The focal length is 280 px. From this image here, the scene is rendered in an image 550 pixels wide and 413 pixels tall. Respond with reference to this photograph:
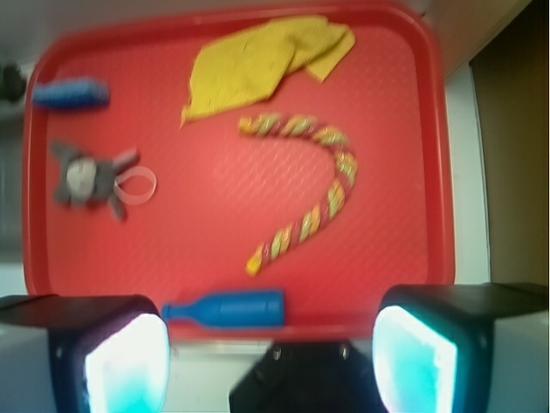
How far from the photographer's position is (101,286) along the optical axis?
0.909 feet

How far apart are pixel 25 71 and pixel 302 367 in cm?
43.7

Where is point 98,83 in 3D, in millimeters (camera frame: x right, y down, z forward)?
(-164, -128, 273)

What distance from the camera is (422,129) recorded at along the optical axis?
253 millimetres

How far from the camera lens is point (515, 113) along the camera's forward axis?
0.661 ft

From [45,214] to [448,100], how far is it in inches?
16.54

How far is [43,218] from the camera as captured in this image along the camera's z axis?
285 mm

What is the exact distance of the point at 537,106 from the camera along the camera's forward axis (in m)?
0.18

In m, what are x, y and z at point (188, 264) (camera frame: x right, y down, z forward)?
(-0.069, 0.051, 0.269)

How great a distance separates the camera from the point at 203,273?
0.27m

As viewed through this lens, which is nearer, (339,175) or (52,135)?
(339,175)

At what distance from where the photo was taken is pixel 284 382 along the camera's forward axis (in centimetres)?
23.4

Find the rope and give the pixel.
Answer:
(334, 201)

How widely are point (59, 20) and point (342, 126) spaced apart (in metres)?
0.33

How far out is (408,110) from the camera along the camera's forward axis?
25.5cm

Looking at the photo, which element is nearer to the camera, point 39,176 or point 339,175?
point 339,175

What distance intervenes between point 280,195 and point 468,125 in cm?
18.9
